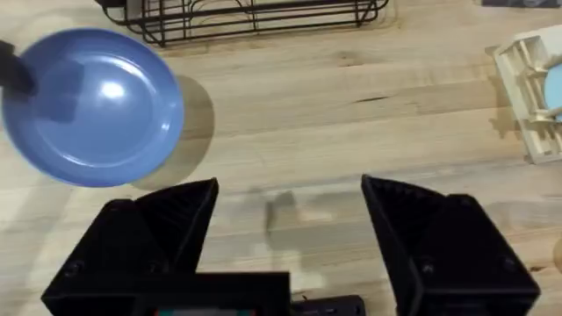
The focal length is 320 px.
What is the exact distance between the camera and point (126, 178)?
1.198 feet

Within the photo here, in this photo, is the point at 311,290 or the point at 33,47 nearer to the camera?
the point at 33,47

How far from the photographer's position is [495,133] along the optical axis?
490 millimetres

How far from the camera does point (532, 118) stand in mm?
464

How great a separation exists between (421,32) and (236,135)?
1.117 feet

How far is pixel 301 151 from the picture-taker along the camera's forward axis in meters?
0.49

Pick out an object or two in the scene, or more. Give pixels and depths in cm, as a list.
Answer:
- plate (92,104): 36.2 cm
- rack (255,17): 52.2 cm

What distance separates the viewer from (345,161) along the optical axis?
0.48m

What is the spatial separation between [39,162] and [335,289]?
0.40 meters

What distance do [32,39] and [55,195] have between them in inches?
10.25

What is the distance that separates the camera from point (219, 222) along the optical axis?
18.58 inches

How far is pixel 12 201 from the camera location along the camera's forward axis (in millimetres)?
477

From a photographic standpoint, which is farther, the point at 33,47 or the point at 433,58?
the point at 433,58

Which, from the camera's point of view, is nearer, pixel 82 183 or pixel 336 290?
pixel 82 183

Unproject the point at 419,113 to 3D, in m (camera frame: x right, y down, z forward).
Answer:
(0.208, -0.062, 0.496)

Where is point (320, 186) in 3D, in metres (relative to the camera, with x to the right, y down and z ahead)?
(0.054, 0.050, 0.480)

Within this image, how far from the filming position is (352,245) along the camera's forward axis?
468 millimetres

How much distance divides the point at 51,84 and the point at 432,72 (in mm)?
512
